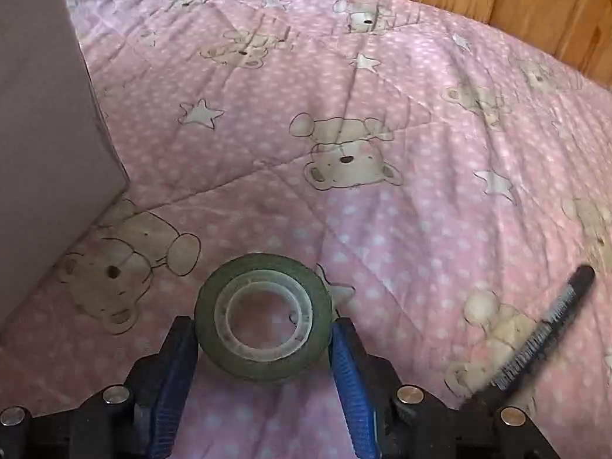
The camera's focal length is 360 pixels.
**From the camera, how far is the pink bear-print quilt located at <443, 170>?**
176 mm.

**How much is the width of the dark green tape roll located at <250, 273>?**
47 mm.

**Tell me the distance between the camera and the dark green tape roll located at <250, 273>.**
129 mm.

